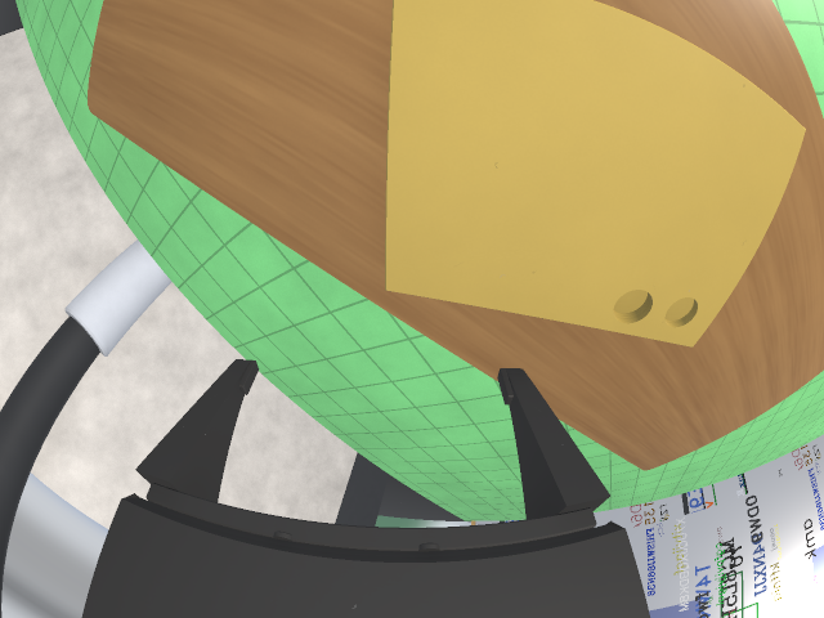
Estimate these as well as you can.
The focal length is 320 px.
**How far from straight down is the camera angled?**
Roughly 44 degrees.

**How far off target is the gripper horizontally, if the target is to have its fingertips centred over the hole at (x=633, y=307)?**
Roughly 10 cm.

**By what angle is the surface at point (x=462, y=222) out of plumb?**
Roughly 90 degrees.

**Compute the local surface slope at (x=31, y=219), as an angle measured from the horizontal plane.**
Roughly 90 degrees.

